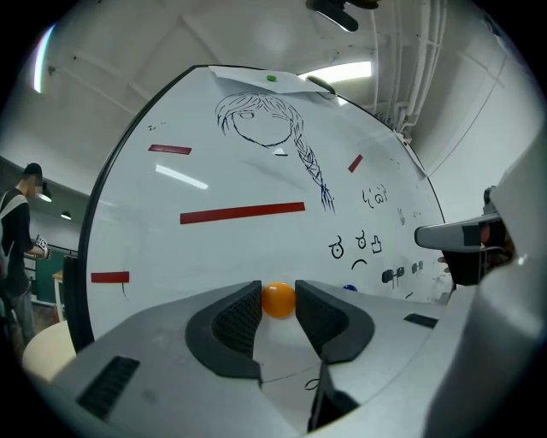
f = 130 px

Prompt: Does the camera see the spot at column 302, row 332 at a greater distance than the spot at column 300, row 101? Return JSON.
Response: {"estimate": false}

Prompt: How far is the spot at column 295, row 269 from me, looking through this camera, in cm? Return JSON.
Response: {"estimate_cm": 11.9}

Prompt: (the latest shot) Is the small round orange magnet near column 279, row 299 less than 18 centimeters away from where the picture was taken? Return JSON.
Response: {"estimate": true}

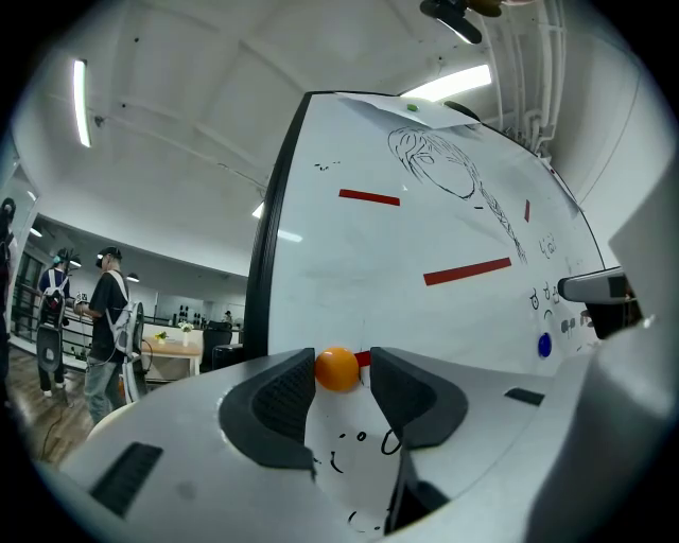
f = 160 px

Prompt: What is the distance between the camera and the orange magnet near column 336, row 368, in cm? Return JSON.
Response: {"estimate_cm": 11.2}

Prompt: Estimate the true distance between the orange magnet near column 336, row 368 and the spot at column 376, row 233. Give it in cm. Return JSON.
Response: {"estimate_cm": 11.8}

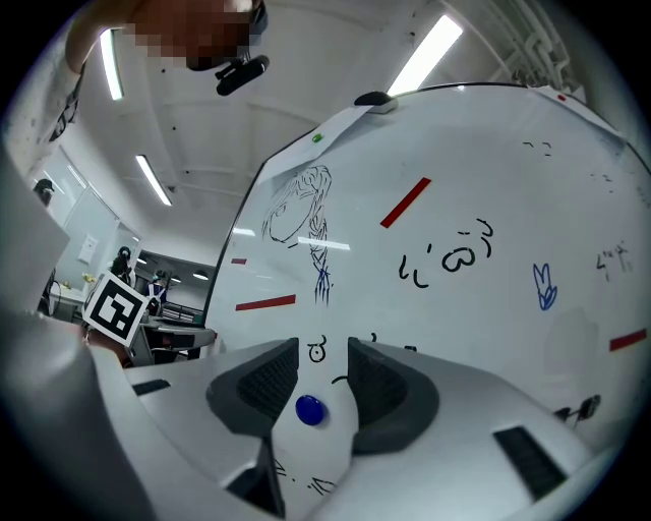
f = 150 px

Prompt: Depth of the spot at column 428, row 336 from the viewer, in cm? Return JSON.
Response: {"estimate_cm": 9.5}

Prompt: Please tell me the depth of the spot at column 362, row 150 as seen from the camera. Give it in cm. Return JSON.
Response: {"estimate_cm": 22.5}

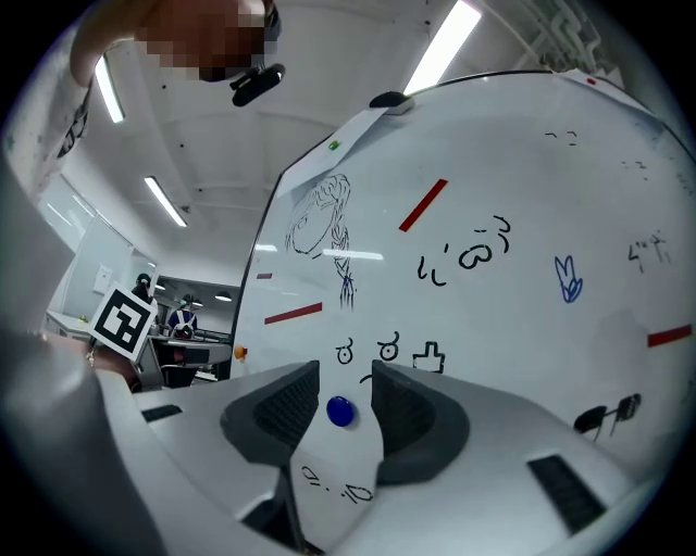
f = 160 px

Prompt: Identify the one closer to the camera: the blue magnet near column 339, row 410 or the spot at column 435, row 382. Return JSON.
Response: {"estimate": "spot at column 435, row 382"}

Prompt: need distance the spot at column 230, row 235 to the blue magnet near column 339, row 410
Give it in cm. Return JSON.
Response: {"estimate_cm": 471.1}

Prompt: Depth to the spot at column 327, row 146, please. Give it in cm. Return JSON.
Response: {"estimate_cm": 37.1}

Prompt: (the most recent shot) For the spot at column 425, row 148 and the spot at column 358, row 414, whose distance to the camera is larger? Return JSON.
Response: {"estimate": "spot at column 425, row 148"}

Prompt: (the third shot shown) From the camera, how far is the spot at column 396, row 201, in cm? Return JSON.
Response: {"estimate_cm": 15.4}

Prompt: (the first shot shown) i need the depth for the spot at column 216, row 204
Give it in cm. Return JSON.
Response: {"estimate_cm": 11.9}

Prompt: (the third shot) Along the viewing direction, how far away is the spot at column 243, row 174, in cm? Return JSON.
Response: {"estimate_cm": 266.6}

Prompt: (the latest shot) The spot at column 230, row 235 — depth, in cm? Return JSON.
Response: {"estimate_cm": 355.5}

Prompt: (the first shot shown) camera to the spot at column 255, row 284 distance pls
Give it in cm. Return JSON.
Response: {"estimate_cm": 9.3}

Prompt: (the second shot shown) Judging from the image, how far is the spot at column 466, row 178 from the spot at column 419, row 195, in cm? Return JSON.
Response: {"estimate_cm": 10.9}

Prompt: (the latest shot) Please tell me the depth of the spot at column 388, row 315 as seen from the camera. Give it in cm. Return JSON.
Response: {"estimate_cm": 14.5}

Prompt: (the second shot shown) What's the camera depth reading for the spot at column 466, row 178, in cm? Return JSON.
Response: {"estimate_cm": 18.0}

